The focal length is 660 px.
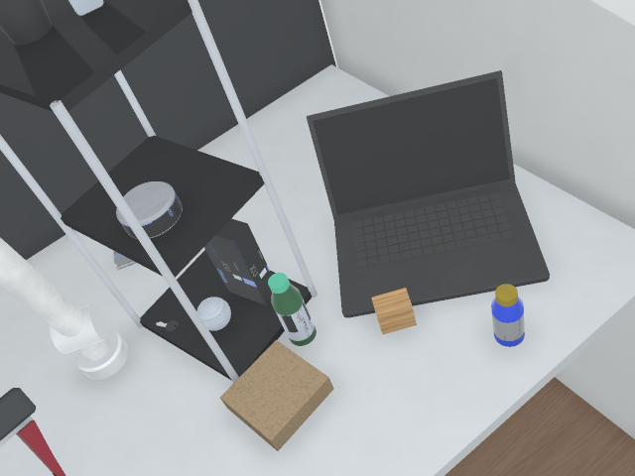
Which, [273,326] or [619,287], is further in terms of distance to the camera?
[273,326]

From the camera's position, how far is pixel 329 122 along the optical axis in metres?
1.13

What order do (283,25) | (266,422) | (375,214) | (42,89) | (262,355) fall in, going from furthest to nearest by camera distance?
1. (283,25)
2. (375,214)
3. (262,355)
4. (266,422)
5. (42,89)

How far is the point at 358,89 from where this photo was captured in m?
1.50

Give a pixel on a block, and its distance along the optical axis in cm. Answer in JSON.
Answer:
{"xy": [394, 310], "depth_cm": 100.3}

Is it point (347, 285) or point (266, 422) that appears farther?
point (347, 285)

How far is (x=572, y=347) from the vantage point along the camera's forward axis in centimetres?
94.6

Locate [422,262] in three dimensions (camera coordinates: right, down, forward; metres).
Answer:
(0.176, 0.041, 1.104)

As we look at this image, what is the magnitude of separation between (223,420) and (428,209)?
0.51 meters

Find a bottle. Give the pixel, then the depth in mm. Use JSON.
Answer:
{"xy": [508, 316], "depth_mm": 919}

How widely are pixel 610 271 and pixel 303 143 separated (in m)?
0.68

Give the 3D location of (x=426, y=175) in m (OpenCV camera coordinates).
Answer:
(0.194, -0.113, 1.173)

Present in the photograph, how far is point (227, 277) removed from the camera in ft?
3.67

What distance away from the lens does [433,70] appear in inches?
51.05

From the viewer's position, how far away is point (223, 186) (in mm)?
931

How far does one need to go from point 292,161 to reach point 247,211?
0.518ft

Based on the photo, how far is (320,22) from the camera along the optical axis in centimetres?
152.4

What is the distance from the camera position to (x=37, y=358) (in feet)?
3.91

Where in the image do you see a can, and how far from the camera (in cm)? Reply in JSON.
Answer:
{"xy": [152, 208], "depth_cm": 88.1}

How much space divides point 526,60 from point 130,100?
632mm
